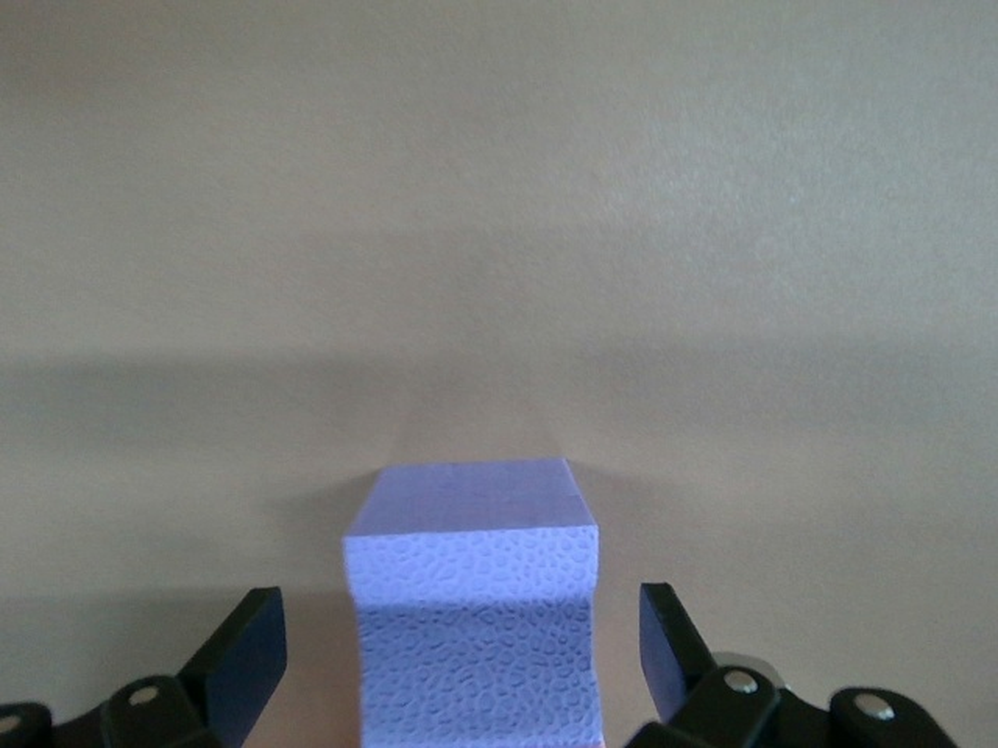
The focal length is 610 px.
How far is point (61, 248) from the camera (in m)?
0.187
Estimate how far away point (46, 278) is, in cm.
18.8
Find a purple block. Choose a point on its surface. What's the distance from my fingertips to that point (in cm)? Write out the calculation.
Where the fingertips would meet: pixel (463, 595), depth ~ 16.4 cm
Purple block: pixel (473, 557), depth ~ 14.3 cm
Forward = object depth - fingertip depth = 14.3 - 16.4 = -2.1 cm
Right of the fingertips ~ 0.4 cm
Down from the fingertips ~ -1.7 cm
Total distance = sqrt(forward**2 + right**2 + down**2) = sqrt((-2.1)**2 + 0.4**2 + (-1.7)**2) = 2.7 cm
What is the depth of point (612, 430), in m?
0.201
